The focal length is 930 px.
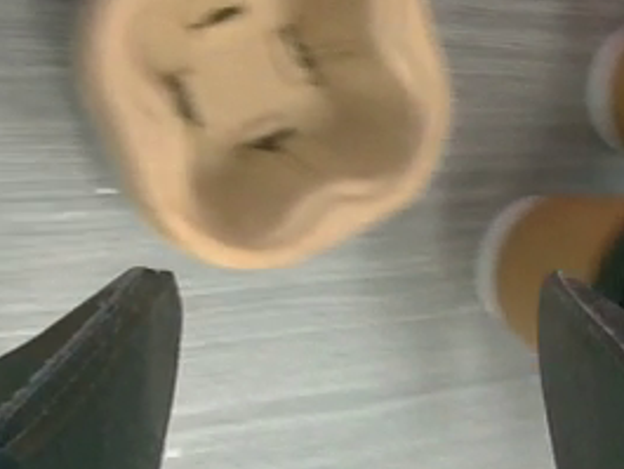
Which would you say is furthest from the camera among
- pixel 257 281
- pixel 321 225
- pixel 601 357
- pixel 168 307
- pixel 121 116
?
pixel 257 281

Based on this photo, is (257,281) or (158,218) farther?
(257,281)

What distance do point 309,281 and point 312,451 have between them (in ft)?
0.229

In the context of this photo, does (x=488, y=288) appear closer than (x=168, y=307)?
No

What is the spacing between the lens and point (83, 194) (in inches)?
12.61

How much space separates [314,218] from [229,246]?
28 millimetres

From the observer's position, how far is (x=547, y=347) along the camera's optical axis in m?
0.143

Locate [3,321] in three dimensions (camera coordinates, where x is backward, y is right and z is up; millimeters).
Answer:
(-317, -102, -29)

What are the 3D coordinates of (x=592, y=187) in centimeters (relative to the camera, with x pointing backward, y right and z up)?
(-41.2, 12.7, 2.1)

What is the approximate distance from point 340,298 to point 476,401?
0.087 metres

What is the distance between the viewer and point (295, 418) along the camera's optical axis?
37.1 centimetres

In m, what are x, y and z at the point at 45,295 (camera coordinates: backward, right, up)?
(-0.322, -0.090, -0.020)

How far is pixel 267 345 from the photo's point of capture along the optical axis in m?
0.359

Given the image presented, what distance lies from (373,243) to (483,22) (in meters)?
0.102

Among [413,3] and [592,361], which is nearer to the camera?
[592,361]

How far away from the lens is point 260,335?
358 mm

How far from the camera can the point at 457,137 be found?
378mm

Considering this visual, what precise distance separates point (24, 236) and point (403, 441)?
178mm

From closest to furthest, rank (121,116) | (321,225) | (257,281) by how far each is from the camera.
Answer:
(121,116) < (321,225) < (257,281)

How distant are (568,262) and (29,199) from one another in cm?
18.8

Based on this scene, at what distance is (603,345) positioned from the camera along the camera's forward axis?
110mm

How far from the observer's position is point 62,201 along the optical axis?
31.8 cm

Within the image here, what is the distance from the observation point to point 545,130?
0.396 metres
